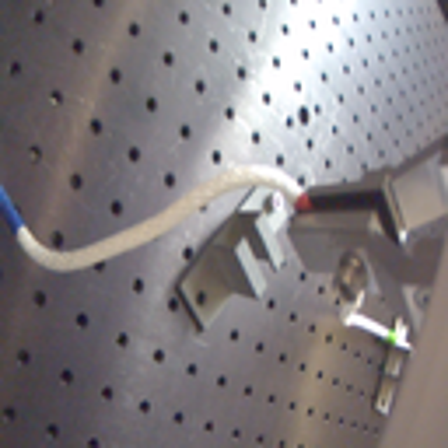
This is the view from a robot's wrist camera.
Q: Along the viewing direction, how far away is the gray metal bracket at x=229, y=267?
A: Around 8.7 inches.
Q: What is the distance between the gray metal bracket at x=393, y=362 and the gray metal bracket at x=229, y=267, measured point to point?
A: They're about 9.9 inches apart.
